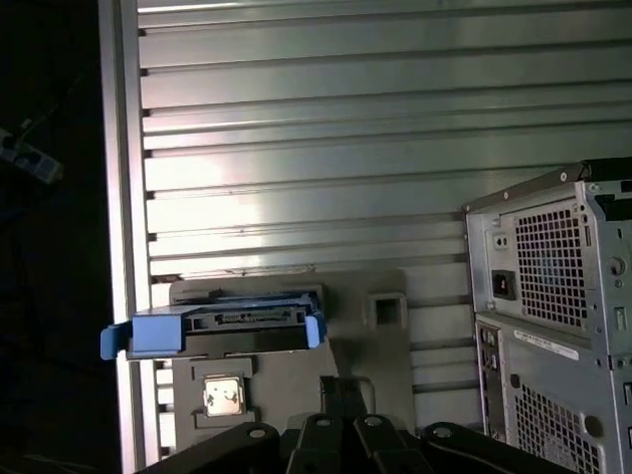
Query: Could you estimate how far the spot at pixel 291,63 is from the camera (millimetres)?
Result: About 384 mm.
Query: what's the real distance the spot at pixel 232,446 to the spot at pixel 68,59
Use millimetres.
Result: 1470 mm
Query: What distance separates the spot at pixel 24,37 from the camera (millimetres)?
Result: About 1216 mm from the camera.
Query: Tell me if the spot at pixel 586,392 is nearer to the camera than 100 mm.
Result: No.
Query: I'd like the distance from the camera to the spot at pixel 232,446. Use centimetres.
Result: Maybe 9.9 cm.
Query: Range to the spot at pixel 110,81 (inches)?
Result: Roughly 14.9 in from the viewpoint.
